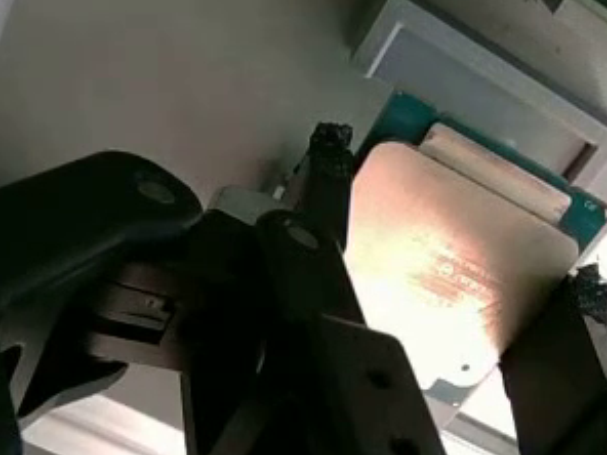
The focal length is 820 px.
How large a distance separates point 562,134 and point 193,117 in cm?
8.1

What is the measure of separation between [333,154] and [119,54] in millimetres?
67

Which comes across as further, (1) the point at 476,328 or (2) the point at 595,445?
(1) the point at 476,328

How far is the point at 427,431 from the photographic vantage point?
81 millimetres

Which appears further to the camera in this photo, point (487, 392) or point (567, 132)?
point (487, 392)

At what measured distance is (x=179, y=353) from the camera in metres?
0.112

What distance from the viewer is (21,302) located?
85mm

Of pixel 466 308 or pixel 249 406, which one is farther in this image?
pixel 466 308

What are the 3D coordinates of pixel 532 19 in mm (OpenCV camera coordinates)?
(48, -43, 171)

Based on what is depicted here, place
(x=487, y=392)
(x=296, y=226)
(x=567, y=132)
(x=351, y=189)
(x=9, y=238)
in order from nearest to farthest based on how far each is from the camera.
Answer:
(x=9, y=238), (x=296, y=226), (x=351, y=189), (x=567, y=132), (x=487, y=392)

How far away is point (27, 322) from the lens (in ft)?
0.292

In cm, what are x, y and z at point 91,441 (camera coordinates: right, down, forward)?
(-6.4, 6.5, 24.8)

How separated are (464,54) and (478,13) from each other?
0.042 ft

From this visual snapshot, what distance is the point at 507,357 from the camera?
6.13 inches

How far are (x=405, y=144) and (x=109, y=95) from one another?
0.080 m

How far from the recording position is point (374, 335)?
0.093 meters

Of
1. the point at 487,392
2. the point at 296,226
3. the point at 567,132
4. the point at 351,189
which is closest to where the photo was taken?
the point at 296,226

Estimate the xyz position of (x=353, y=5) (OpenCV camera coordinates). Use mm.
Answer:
(11, -46, 174)

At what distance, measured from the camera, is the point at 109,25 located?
182 millimetres

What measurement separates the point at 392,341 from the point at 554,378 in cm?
5.5

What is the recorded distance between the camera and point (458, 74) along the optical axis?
167 millimetres

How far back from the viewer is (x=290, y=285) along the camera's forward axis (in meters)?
0.099

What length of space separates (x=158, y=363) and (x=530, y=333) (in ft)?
0.240
